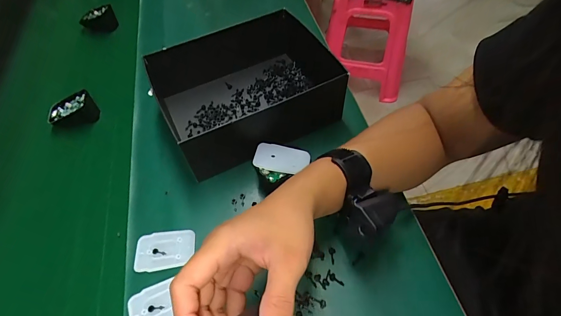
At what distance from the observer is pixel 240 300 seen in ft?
0.687

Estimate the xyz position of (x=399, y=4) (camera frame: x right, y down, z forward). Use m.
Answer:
(0.432, -0.556, 1.149)

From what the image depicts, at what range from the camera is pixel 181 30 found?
0.863 metres

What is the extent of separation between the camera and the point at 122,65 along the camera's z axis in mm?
703

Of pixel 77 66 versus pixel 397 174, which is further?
pixel 77 66

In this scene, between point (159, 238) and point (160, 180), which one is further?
point (160, 180)

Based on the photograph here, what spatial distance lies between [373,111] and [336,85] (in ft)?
4.131

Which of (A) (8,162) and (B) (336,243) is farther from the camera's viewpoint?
(A) (8,162)

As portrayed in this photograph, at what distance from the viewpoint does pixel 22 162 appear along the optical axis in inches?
18.35

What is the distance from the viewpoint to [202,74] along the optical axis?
0.519 meters

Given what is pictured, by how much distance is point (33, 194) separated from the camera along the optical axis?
1.412 feet

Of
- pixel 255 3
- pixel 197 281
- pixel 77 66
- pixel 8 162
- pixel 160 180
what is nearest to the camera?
pixel 197 281

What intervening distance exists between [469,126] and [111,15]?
2.270 feet

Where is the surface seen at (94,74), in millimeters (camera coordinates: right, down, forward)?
(-410, -183, 699)

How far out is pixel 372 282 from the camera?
0.340m

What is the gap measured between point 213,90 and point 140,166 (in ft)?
0.551

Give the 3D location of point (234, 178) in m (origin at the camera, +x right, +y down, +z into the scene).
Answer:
(-0.061, 0.027, 0.420)

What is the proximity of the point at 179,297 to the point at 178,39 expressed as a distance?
82.9 cm

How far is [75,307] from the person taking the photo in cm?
35.0

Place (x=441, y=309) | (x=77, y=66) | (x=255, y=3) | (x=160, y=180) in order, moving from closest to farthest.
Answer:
1. (x=441, y=309)
2. (x=160, y=180)
3. (x=77, y=66)
4. (x=255, y=3)

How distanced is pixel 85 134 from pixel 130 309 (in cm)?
29.2

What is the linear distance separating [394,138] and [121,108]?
2.009 ft

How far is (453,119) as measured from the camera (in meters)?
0.374
